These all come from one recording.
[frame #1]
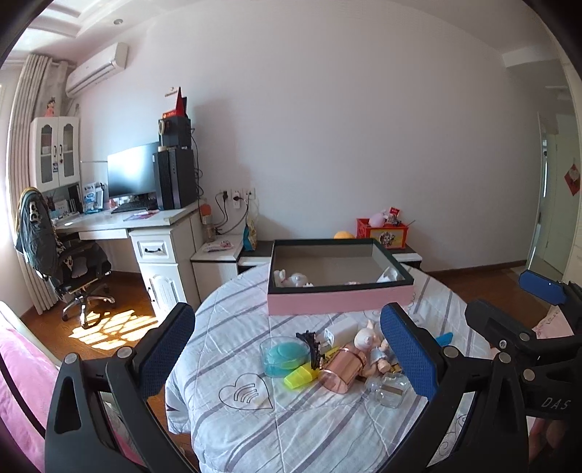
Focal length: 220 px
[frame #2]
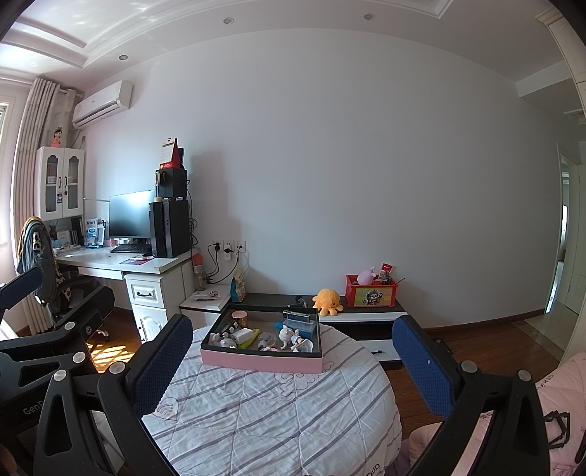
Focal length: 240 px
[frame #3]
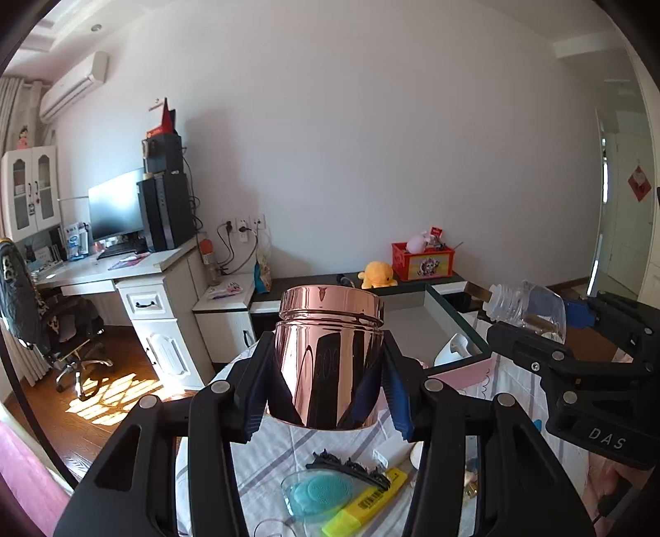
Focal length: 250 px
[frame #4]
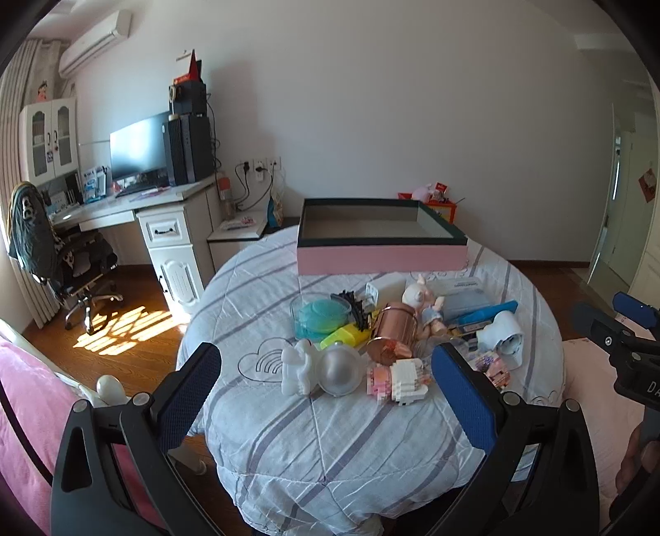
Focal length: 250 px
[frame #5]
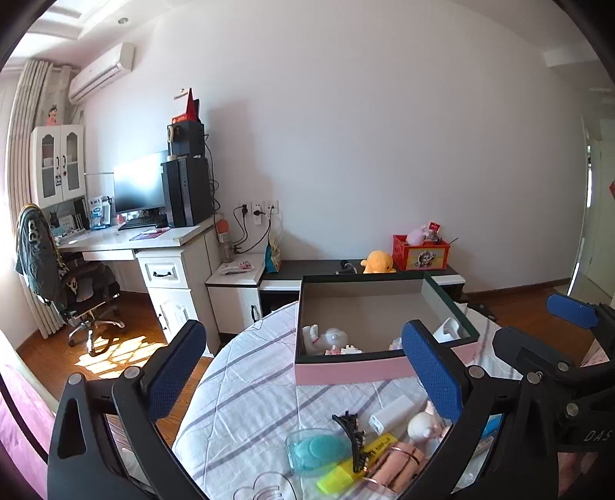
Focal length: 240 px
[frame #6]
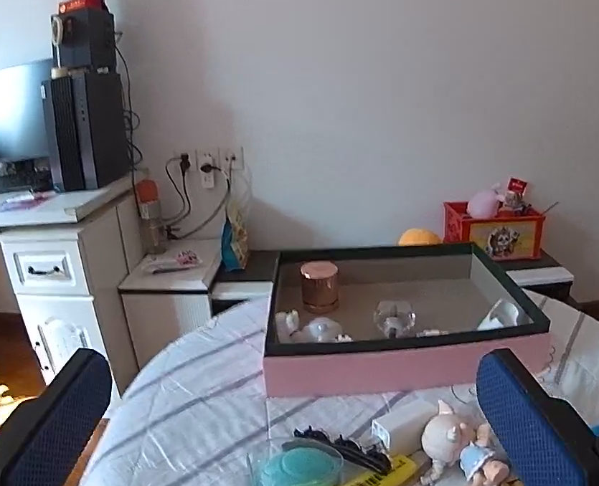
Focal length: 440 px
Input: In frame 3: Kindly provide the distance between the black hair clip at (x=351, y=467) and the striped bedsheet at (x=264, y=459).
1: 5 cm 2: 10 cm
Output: 2: 10 cm
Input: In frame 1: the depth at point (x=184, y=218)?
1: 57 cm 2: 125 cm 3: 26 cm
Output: 2: 125 cm
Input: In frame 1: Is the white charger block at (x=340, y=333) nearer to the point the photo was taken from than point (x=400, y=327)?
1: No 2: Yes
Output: 1: No
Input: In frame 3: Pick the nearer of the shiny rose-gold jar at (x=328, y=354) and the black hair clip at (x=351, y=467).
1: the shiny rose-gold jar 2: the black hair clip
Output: 1: the shiny rose-gold jar
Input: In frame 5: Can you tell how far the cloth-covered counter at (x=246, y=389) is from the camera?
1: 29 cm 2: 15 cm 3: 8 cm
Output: 1: 29 cm
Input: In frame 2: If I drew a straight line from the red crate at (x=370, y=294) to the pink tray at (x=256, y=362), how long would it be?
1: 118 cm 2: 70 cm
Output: 1: 118 cm
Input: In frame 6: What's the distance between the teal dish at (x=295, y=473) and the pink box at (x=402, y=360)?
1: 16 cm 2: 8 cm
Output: 1: 16 cm
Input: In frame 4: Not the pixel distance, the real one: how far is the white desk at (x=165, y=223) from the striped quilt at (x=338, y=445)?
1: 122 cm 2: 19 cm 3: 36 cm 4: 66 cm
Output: 1: 122 cm
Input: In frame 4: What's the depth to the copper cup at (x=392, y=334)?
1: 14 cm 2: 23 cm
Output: 2: 23 cm
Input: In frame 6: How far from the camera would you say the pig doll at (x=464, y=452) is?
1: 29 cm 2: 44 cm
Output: 1: 29 cm
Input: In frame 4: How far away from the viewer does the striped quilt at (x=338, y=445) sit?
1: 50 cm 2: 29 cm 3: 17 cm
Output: 3: 17 cm
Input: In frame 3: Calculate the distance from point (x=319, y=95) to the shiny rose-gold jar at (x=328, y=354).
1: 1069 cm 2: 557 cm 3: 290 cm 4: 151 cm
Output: 4: 151 cm
